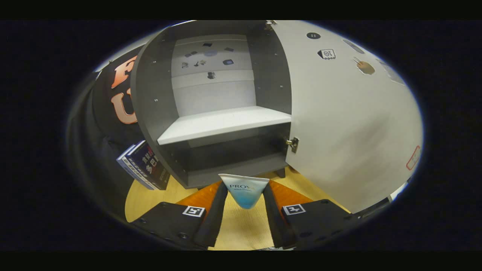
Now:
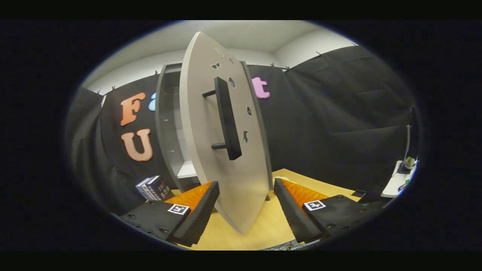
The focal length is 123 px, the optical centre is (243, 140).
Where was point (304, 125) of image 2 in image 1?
hidden
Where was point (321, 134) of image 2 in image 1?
hidden
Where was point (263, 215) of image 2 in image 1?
hidden
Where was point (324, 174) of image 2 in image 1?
hidden
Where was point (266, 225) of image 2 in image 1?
hidden
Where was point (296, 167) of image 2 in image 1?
hidden
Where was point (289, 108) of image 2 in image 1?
hidden
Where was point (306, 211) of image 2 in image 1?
on the gripper
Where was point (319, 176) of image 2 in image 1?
hidden
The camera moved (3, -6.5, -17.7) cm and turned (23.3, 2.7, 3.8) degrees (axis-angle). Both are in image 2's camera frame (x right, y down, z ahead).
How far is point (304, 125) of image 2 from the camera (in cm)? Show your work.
In image 1: hidden, so can't triangulate
Depth ≈ 118.9 cm
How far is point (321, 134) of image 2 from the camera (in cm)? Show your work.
In image 1: hidden, so can't triangulate
Depth ≈ 105.0 cm
